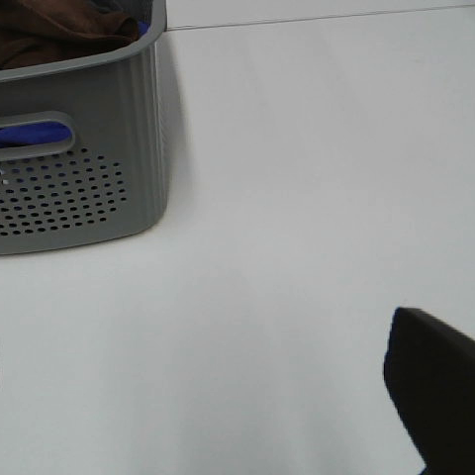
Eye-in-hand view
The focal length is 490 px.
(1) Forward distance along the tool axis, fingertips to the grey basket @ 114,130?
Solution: 24.8 centimetres
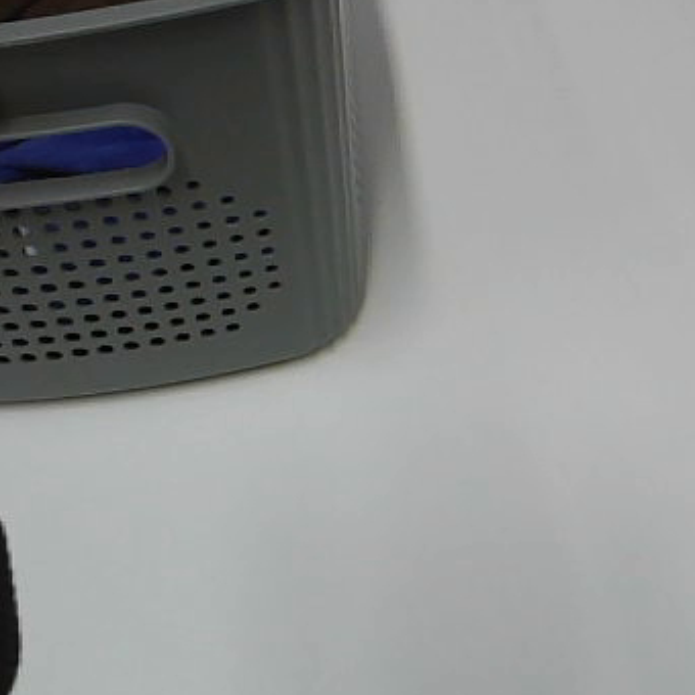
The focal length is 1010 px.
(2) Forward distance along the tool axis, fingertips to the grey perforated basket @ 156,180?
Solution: 24.2 centimetres
